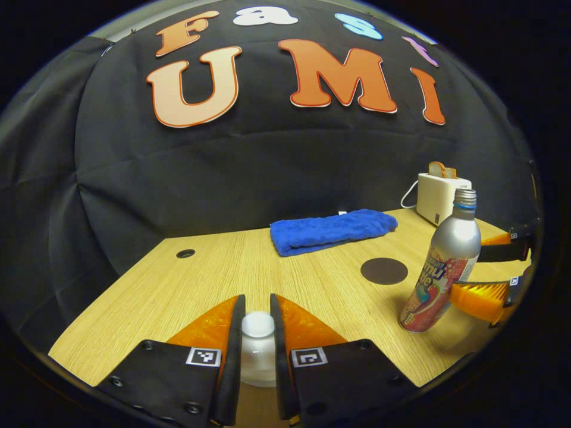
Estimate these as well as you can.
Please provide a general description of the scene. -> A gripper with orange fingers is positioned over a light wooden table, with a whitish object between its fingers. On the table are a folded blue cloth, a dark round disc, a silver bottle with a colourful label and a white toaster holding bread. Behind the table hangs a black fabric backdrop decorated with large letters.
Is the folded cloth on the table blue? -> Yes, the folded cloth is blue.
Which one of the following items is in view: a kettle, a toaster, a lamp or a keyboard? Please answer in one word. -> Toaster
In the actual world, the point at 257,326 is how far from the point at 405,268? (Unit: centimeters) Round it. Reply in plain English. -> Going straight from the point at 257,326 to the point at 405,268 covers 33cm.
